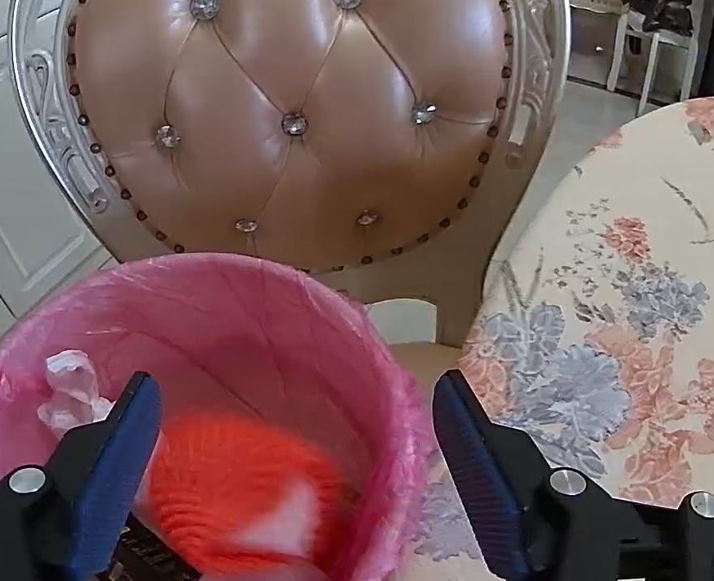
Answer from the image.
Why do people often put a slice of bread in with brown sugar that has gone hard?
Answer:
The sugar takes up moisture from the bread and softens again.
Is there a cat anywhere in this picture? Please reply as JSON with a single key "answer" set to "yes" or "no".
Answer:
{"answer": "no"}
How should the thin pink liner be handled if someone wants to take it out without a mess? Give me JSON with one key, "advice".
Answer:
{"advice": "Gather the rim together from all sides and lift it slowly, so the thin plastic doesn't tear and nothing spills."}
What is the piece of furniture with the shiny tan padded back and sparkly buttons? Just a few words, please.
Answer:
An upholstered chair
I'd like to know which is nearer the camera: the pink bag at pixel (211,265) or the surface at (395,290).
Answer:
That would be the pink bag at pixel (211,265).
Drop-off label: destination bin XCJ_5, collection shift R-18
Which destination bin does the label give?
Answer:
The label gives the destination bin as XCJ_5.
